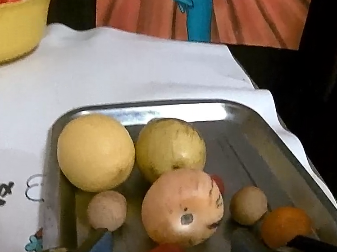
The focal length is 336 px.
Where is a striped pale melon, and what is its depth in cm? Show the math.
Position in the image: (183, 207)
Endpoints: (142, 203), (223, 211)
Span in the image = sqrt((223 - 142)^2 + (211 - 203)^2) = 81 px
Actual span: about 4.9 cm
Depth = focal length * actual span / span in the image = 336 * 4.9 / 81 = 20.3 cm
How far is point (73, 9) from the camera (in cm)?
74.7
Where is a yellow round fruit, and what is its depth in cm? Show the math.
Position in the image: (95, 151)
Endpoints: (56, 153), (134, 153)
Span in the image = 134 - 56 = 78 px
Actual span: about 5.5 cm
Depth = focal length * actual span / span in the image = 336 * 5.5 / 78 = 23.7 cm
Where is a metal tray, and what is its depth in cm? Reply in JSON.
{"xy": [263, 130], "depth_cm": 31.1}
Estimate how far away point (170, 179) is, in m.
0.196
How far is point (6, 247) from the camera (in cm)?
19.2
